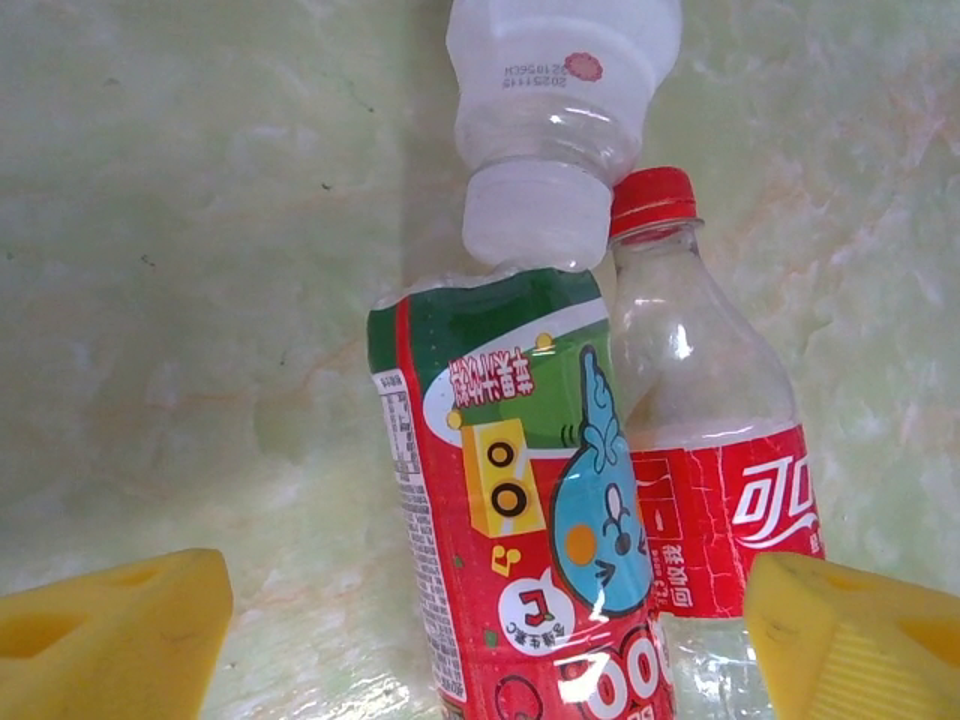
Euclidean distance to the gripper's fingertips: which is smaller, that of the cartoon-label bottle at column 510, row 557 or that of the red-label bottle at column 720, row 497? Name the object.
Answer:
The cartoon-label bottle
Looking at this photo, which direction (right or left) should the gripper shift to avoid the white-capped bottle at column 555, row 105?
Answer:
Left
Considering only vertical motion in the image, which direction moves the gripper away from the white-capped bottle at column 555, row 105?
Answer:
Down
